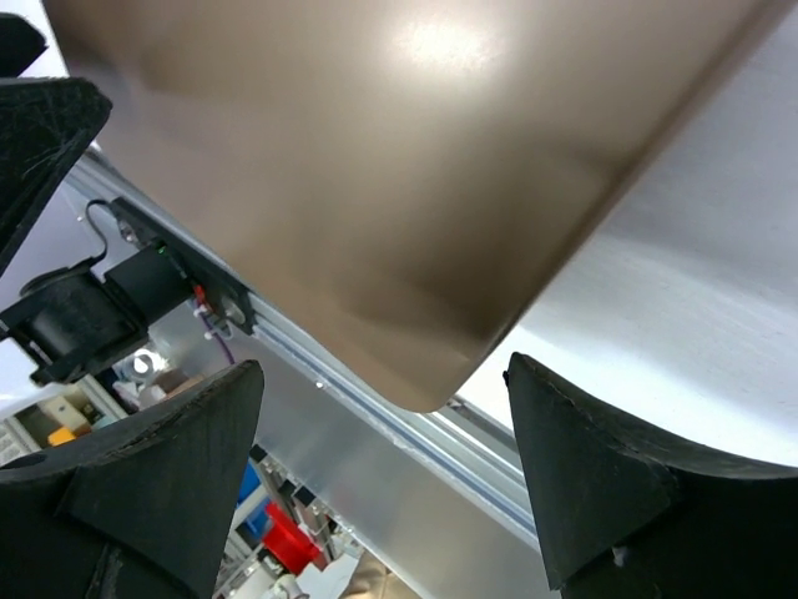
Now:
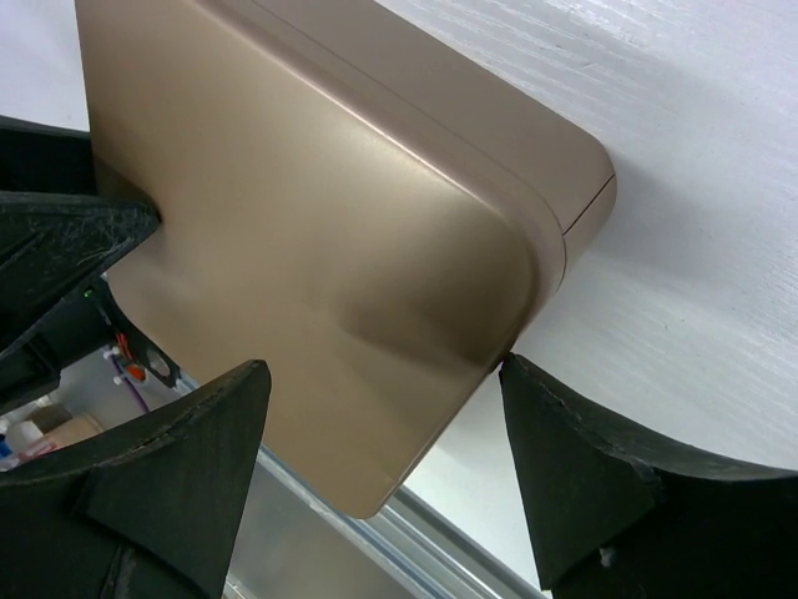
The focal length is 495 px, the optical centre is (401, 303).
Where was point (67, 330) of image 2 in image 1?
[146, 286]
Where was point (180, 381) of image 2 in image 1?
[256, 327]
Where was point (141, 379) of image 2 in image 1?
[228, 333]
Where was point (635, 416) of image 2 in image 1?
[756, 270]
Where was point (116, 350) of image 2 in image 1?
[201, 306]
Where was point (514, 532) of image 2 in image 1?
hidden
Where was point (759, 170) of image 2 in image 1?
out of view
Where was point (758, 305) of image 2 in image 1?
out of view
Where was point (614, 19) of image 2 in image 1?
out of view
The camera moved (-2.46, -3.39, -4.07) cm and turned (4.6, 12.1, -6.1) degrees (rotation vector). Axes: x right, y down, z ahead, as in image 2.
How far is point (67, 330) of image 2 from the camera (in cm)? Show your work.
Match in image 1: (146, 286)
Lens distortion: small
Without the rotation = (146, 286) rotated by (-4.6, -12.1, 6.1) degrees = (-2, 289)
Disparity in x = -2 - 67 = -69 px
Pixels from centre = -2 - 401 = -403 px
Depth = (focal length · move right - pixels from centre · move ahead) / disparity = (495 · (-2.46) - (-403) · (-4.07)) / (-69) = (-1217.7 - 1640.21) / (-69) = -2857.91 / (-69) = 41.4 cm
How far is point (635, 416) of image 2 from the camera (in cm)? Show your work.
Match in image 1: (756, 270)
Lens distortion: small
Without the rotation = (756, 270) rotated by (-4.6, -12.1, 6.1) degrees = (616, 340)
Disparity in y = 340 - 416 = -76 px
Pixels from centre = 340 - 303 = 37 px
Depth = (focal length · move down - pixels from centre · move ahead) / disparity = (495 · (-3.39) - 37 · (-4.07)) / (-76) = (-1678.05 - (-150.59)) / (-76) = -1527.46 / (-76) = 20.1 cm
